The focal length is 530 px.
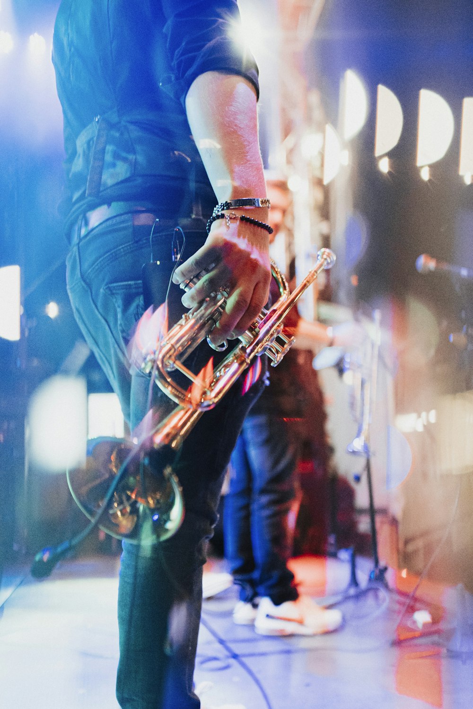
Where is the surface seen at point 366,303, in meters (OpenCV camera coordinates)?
(0.57, -0.22, 2.32)

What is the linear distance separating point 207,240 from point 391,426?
182 centimetres

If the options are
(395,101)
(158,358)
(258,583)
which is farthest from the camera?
(395,101)

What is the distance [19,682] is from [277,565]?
0.76 m

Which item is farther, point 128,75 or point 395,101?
point 395,101

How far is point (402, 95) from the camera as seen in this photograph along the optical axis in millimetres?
2156

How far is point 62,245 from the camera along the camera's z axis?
1715 mm

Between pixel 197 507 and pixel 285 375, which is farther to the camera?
pixel 285 375

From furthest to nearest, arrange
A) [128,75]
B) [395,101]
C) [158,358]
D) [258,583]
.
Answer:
[395,101]
[258,583]
[128,75]
[158,358]

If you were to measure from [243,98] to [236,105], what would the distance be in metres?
0.02

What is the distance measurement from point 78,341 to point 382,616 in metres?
1.29

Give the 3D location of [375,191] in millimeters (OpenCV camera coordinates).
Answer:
(598, -702, 2281)

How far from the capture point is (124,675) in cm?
64

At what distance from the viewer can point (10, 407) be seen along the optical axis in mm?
1643

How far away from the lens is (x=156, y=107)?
0.68 meters

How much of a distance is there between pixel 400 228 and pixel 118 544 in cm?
168

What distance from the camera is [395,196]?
224 cm

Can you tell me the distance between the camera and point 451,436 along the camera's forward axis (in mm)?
1986

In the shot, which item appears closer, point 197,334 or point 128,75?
point 197,334

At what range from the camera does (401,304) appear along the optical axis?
224cm

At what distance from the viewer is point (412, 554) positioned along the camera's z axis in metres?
2.01

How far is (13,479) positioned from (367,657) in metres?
1.14

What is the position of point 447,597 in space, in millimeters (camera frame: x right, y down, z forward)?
(681, 783, 1713)
